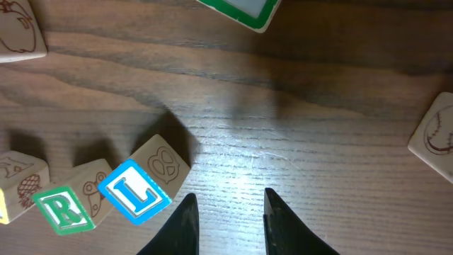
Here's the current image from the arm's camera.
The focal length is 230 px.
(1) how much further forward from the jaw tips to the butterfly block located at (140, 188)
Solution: 0.017 metres
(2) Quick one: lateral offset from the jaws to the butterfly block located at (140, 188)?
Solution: left 0.041 metres
